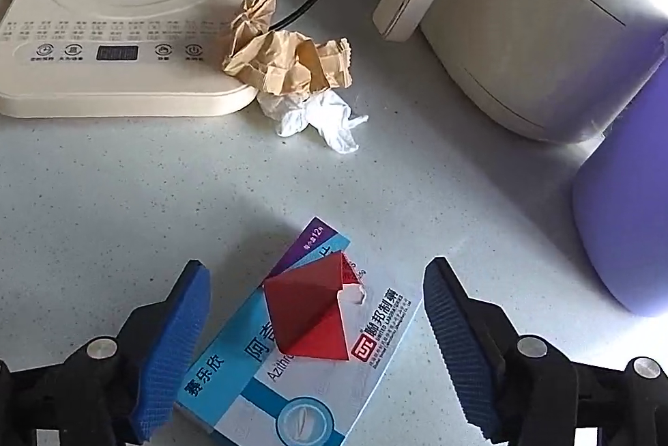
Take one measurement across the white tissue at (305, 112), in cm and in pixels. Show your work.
True size ≈ 6.2 cm
Edges: (257, 99), (354, 126)
Size in the image = √((354 − 257)² + (126 − 99)²) = 101 px
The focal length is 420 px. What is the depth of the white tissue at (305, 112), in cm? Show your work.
Distance = focal length × true size ÷ size in the image = 420 × 6.2 ÷ 101 = 25.8 cm
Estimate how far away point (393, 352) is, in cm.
16.0
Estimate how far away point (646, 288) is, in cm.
21.6
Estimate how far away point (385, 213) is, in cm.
23.4
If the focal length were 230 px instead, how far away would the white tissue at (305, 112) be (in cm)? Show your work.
Distance = focal length × true size ÷ size in the image = 230 × 6.2 ÷ 101 = 14.1 cm
